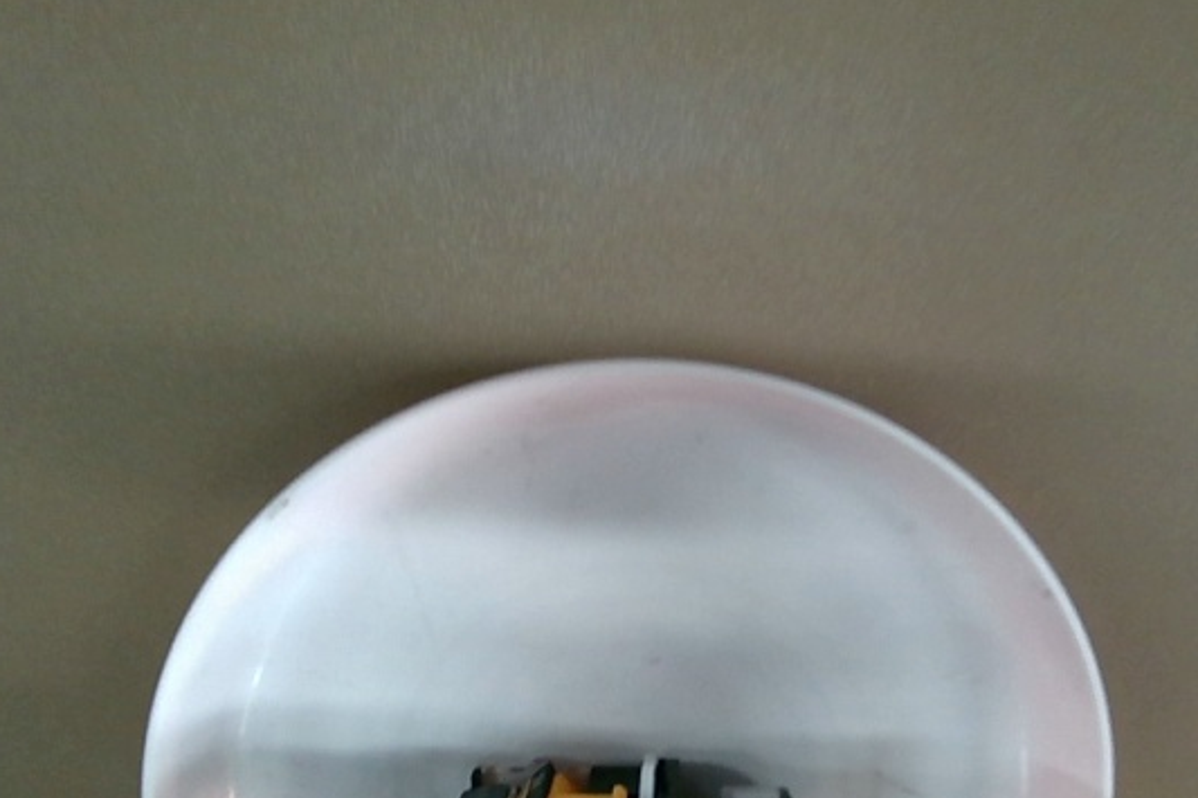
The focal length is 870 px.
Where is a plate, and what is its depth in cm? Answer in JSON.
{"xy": [610, 560], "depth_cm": 17.0}
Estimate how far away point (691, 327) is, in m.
0.163
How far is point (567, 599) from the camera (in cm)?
17.2
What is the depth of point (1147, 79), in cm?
15.6
